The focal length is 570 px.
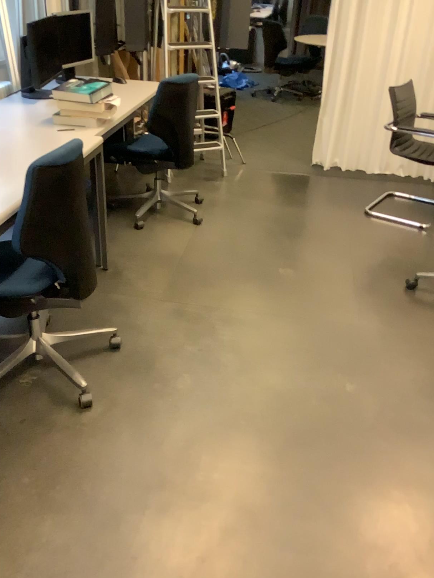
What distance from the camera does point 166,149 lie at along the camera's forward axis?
3522mm

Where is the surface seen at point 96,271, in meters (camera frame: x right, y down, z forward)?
(-0.65, -0.09, 3.03)

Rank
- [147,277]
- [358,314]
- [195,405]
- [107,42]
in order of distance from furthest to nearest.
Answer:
[107,42] > [147,277] > [358,314] > [195,405]

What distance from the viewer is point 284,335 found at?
2.63 metres

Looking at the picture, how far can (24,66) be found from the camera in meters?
3.91

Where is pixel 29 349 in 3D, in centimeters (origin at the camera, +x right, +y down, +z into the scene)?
(-78, 25, 234)

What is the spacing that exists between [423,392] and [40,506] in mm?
1510

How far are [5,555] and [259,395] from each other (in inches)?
41.7

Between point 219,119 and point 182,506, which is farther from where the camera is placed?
point 219,119

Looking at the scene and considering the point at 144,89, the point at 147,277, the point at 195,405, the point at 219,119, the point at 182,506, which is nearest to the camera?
the point at 182,506

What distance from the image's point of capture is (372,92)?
4.57 meters

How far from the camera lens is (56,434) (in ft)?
6.55

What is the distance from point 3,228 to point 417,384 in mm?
1725

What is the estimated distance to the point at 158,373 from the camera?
2.33 m

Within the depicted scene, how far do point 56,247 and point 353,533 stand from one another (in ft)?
4.32

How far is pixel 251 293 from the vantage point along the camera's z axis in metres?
2.96

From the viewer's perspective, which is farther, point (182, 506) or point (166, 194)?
point (166, 194)

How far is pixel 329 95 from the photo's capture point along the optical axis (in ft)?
15.2

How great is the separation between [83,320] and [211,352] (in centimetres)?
63

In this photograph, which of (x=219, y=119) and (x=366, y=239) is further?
(x=219, y=119)

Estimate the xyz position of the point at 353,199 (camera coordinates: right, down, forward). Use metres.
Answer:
(1.03, -0.67, 4.29)

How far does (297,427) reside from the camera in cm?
210

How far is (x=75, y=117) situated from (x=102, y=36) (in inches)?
59.9
